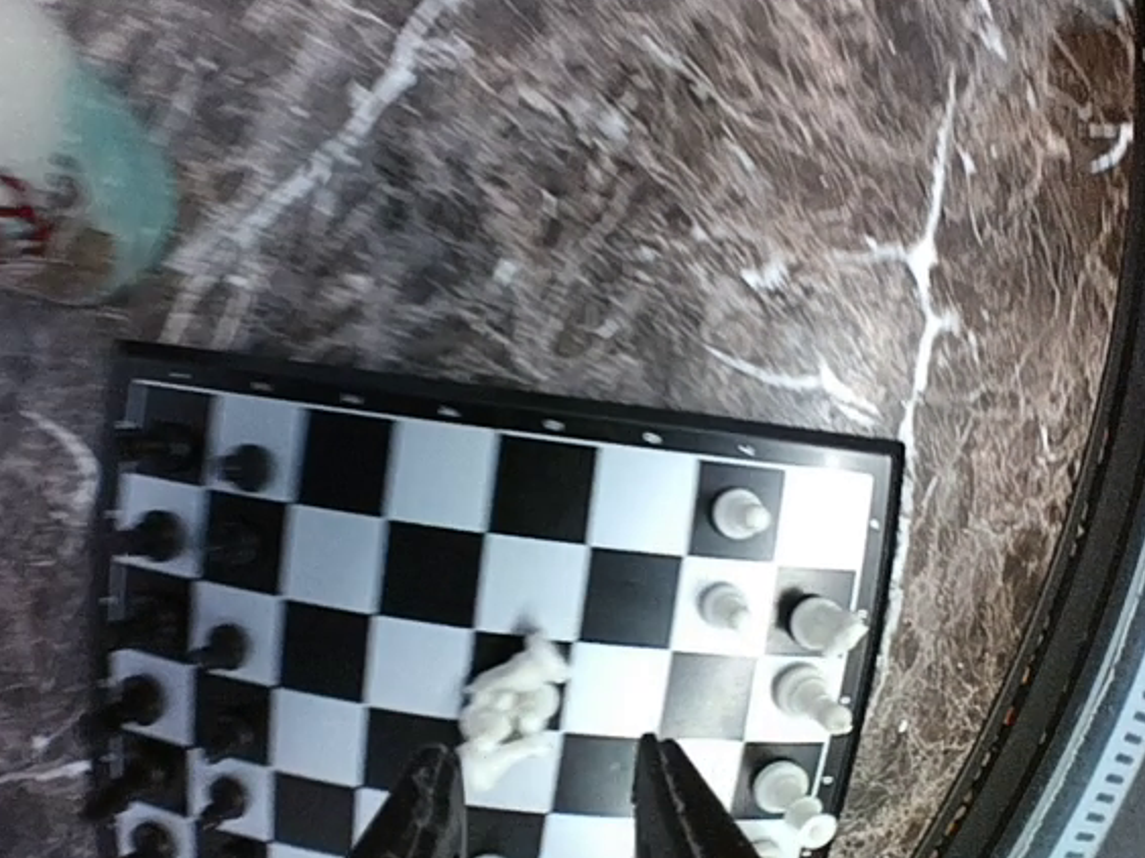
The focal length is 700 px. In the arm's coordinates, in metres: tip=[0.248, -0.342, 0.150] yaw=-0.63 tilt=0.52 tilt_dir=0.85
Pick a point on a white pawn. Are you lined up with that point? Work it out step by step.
White pawn: pixel (802, 694)
Going straight down, the gripper lands at: (529, 614)
Offset right in the image ≈ 0.087 m
Offset up in the image ≈ -0.032 m
Image right, in the arm's axes = (cos(yaw), sin(yaw)) = (cos(-0.63), sin(-0.63)) = (0.808, -0.589)
Image up, in the arm's axes = (-sin(yaw), cos(yaw)) = (0.589, 0.808)
Move = offset right · image right + offset up · image up = 0.087 · (0.808, -0.589) + (-0.032) · (0.589, 0.808) = (0.051, -0.077) m
Goal = tip + move = (0.248, -0.342) + (0.051, -0.077) = (0.299, -0.419) m
Distance to move = √(0.051² + (-0.077)²) = 0.092 m
Lined up (within 0.02 m)? 0.092 ≥ 0.02, so no
